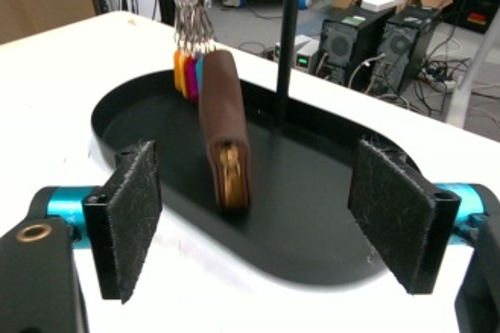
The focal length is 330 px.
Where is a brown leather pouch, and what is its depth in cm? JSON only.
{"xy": [221, 111], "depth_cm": 19.8}
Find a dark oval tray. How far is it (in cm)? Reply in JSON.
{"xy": [297, 237], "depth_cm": 23.1}
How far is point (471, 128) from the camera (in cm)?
136.6
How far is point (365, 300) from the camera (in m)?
0.200
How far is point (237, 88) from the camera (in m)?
0.218
